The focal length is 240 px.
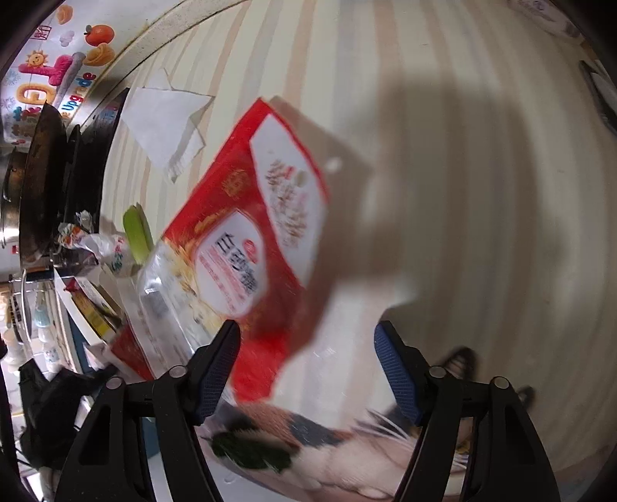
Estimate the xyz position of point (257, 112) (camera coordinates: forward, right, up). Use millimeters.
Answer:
(115, -29, 86)

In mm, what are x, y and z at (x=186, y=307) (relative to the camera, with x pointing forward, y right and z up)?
(150, -85, -32)

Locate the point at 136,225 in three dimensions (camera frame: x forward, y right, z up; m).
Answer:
(0.175, -0.157, 0.033)

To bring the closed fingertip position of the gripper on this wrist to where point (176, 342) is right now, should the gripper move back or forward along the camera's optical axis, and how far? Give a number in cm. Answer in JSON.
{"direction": "forward", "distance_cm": 3.1}

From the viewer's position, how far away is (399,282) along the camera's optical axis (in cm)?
10.4

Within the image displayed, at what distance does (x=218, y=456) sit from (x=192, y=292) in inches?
6.61

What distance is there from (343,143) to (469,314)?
10.2 cm

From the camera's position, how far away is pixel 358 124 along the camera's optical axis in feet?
0.342

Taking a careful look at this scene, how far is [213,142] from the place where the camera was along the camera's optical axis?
138 mm

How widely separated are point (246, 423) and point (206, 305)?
0.096 meters

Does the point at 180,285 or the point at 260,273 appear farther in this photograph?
the point at 180,285

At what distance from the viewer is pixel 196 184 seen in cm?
14.3

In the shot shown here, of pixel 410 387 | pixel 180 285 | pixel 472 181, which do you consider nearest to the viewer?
pixel 410 387

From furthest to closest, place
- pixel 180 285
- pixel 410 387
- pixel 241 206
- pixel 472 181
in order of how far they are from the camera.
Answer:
pixel 180 285 > pixel 241 206 > pixel 472 181 > pixel 410 387

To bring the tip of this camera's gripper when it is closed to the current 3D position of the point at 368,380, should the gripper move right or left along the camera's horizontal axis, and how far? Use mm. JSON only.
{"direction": "right", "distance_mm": 31}

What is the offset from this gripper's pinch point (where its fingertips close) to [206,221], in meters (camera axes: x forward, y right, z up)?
(0.001, -0.061, 0.061)

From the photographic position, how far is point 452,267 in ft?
0.306

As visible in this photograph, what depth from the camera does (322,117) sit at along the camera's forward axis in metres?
0.110

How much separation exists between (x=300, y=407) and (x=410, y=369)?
88mm

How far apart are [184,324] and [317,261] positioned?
111 millimetres

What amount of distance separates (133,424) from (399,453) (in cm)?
14.3

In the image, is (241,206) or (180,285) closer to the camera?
(241,206)

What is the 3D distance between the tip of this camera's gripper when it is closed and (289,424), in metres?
0.072

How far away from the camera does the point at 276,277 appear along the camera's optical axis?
11.3cm

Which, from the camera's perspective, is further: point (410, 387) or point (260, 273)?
point (260, 273)

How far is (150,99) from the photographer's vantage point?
0.570 feet

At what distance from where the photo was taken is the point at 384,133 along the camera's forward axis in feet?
0.328
